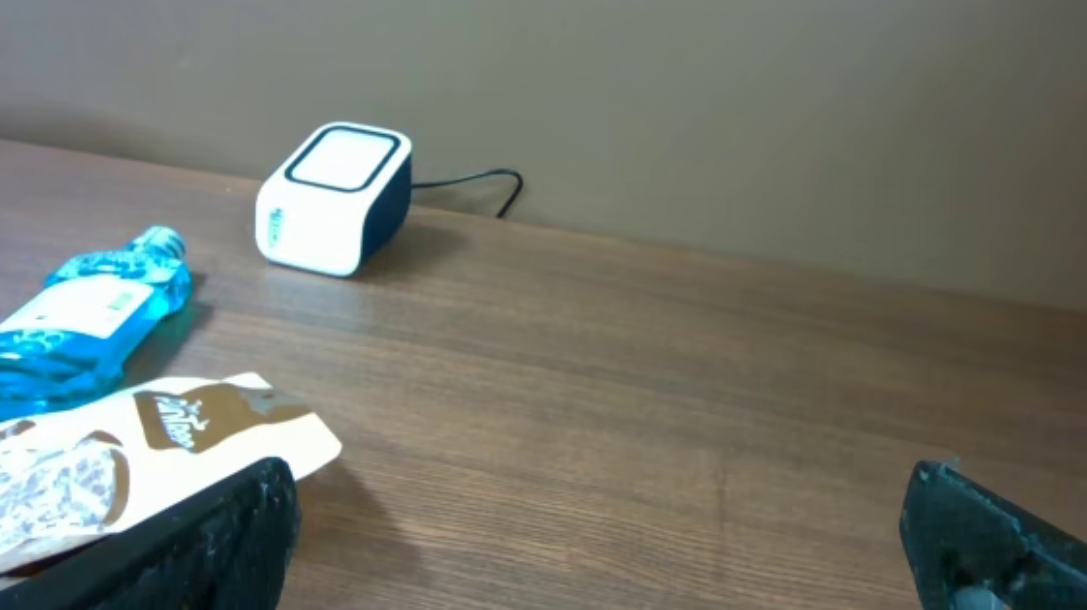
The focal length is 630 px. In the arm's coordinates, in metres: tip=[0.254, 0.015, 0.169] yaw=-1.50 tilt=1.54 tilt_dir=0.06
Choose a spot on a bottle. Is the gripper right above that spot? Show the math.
Bottle: pixel (66, 339)
Going straight down, the gripper lands: below the image
Error right in the image ≈ -0.264 m
Error up in the image ≈ 0.206 m
Image right, in the arm's axes = (cos(yaw), sin(yaw)) = (cos(-1.50), sin(-1.50)) = (0.071, -0.997)
Image up, in the arm's axes = (-sin(yaw), cos(yaw)) = (0.997, 0.071)
Move = error right × image right + error up × image up = -0.264 × (0.071, -0.997) + 0.206 × (0.997, 0.071) = (0.187, 0.278) m
New position = tip + move = (0.254, 0.015) + (0.187, 0.278) = (0.441, 0.293) m
Distance to move = √(0.187² + 0.278²) = 0.335 m
Lined up (within 0.02 m)? 0.335 ≥ 0.02, so no
